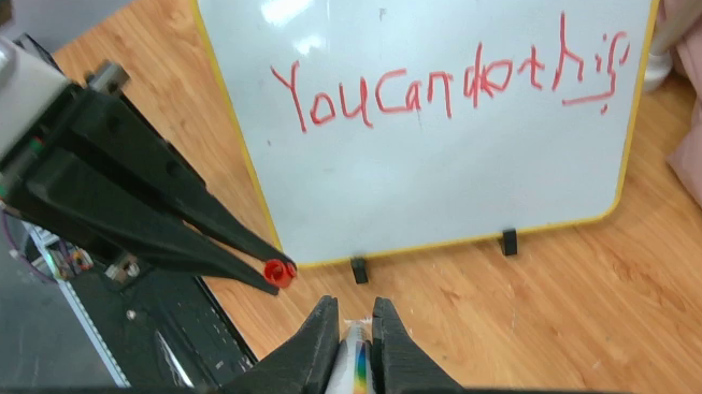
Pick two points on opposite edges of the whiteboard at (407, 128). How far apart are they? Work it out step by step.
Actual size ~ 34.7 cm
Edge pixels: (239, 128), (631, 128)
Apparent size = 631 - 239 = 392 px
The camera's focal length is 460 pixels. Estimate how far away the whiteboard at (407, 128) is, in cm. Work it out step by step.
Distance = focal length * actual size / apparent size = 460 * 34.7 / 392 = 40.7 cm
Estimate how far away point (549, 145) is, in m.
0.421
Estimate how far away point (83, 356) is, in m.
0.507
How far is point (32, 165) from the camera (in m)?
0.187
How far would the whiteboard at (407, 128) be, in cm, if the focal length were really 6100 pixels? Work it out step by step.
Distance = focal length * actual size / apparent size = 6100 * 34.7 / 392 = 540.0 cm
